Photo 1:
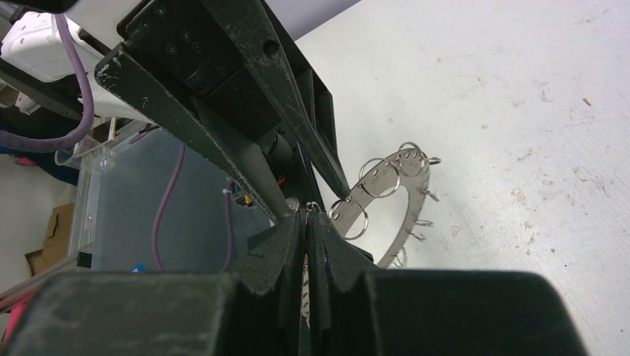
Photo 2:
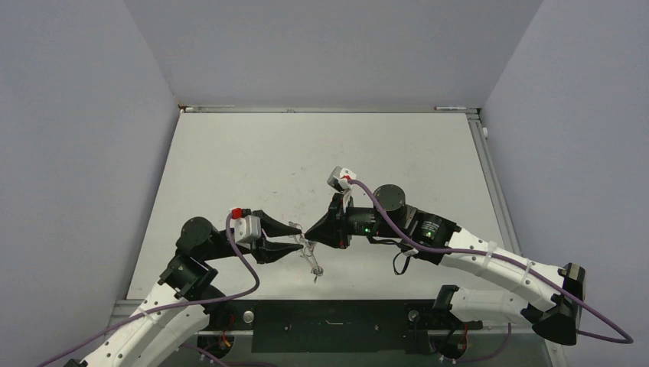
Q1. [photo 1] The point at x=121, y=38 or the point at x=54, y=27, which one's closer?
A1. point at x=121, y=38

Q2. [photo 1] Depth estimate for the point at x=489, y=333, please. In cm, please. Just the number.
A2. 3.0

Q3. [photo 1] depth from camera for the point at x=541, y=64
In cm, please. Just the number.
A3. 41.7

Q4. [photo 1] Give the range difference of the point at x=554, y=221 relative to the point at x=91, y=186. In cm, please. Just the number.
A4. -41.1

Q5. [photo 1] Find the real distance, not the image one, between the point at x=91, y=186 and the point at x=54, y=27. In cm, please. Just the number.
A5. 55.7

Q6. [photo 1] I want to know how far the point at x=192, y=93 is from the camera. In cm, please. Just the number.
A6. 17.0

